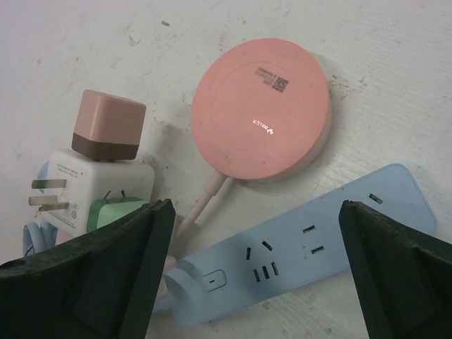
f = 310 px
My fingers vs the blue power strip at (285,253): how far apart, left to right? (Unit: mm) Roughly is fine.
Right 17 millimeters
